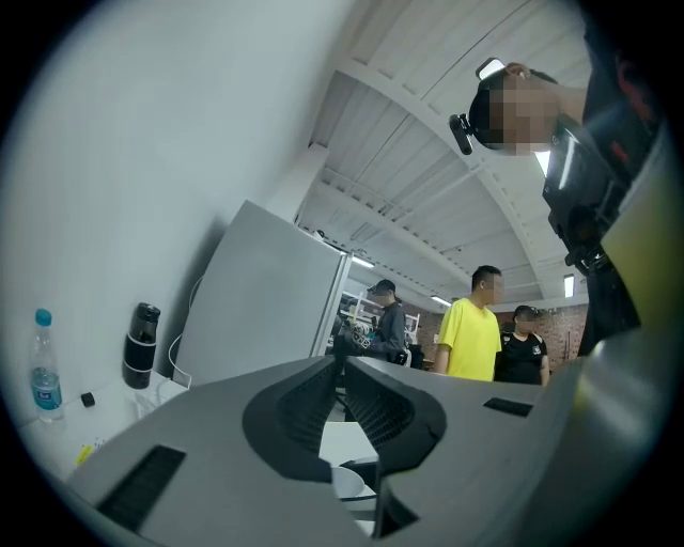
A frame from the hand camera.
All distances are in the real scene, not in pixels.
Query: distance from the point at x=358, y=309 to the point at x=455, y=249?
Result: 229.7 centimetres
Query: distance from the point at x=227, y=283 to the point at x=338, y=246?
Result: 332.5 centimetres
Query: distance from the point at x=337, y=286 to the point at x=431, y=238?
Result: 244.4 centimetres
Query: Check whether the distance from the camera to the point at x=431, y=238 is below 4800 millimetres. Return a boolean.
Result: true
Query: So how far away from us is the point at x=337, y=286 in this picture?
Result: 73.3 centimetres
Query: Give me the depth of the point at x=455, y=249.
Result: 250.6 centimetres
